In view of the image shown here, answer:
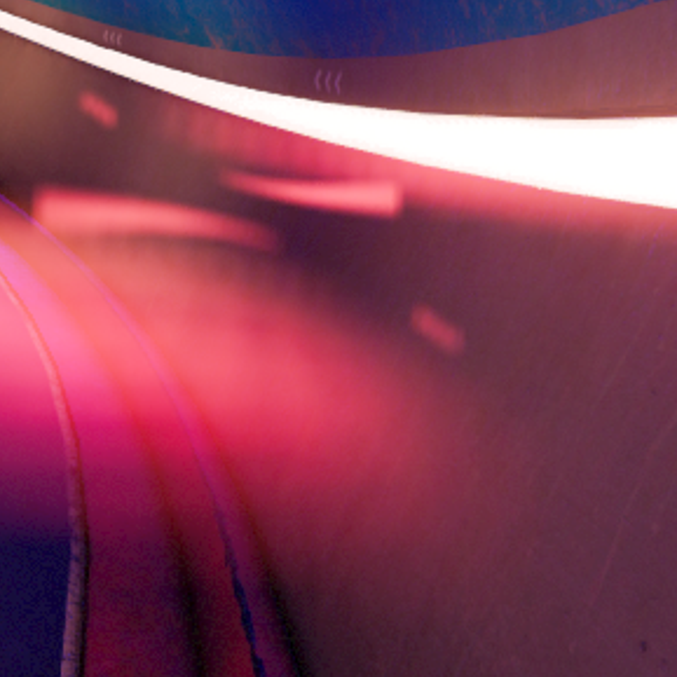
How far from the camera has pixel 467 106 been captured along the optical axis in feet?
32.5

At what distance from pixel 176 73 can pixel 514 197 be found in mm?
17686

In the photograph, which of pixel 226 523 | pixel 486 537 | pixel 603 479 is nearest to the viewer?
pixel 603 479

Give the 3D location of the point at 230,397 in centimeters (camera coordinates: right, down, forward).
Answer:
(-220, 107, 1517)

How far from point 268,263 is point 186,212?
5.58 m

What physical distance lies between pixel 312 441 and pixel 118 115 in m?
17.8

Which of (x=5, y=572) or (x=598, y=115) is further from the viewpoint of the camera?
(x=5, y=572)

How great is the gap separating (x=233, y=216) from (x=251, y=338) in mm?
4075

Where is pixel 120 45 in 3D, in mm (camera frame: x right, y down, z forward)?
(-7836, -10529, 24893)

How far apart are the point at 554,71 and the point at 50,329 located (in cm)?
1670

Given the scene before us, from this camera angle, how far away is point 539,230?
809cm

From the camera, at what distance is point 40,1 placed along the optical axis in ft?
92.0

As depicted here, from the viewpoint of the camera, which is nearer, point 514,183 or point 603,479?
point 603,479

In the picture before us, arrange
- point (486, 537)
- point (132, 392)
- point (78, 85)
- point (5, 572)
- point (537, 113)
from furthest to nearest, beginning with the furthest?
point (78, 85), point (132, 392), point (5, 572), point (537, 113), point (486, 537)

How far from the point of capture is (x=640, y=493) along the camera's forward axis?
18.8 feet

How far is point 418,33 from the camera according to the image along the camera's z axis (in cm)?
1109

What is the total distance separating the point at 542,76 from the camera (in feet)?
27.0

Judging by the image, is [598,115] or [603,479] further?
[598,115]

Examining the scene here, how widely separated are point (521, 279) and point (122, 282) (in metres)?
16.5

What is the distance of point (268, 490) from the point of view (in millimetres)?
12536

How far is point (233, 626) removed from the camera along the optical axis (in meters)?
10.5

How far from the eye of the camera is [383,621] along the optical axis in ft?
27.6

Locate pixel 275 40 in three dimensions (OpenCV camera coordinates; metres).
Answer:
(-1.49, -7.03, 16.72)
